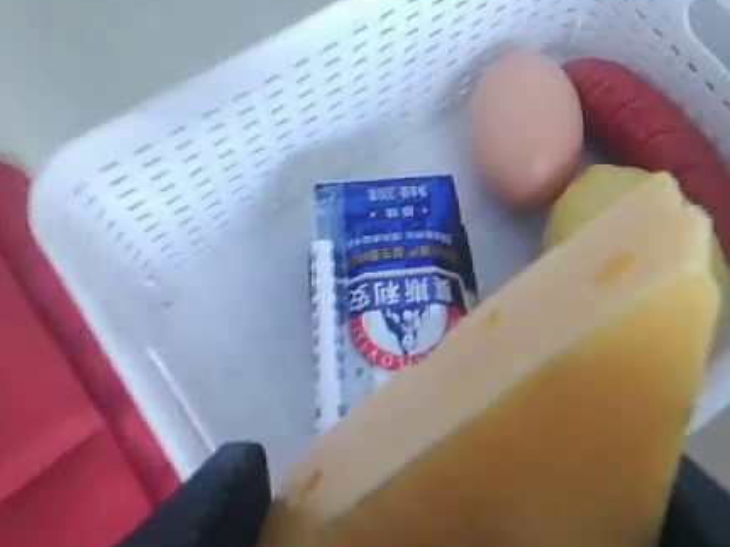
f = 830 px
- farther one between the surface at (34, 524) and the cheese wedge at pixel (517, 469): the surface at (34, 524)
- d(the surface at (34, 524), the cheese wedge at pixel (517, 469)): 211 millimeters
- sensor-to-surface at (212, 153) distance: 249 millimeters
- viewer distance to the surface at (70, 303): 291 millimeters
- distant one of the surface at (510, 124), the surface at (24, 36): the surface at (24, 36)
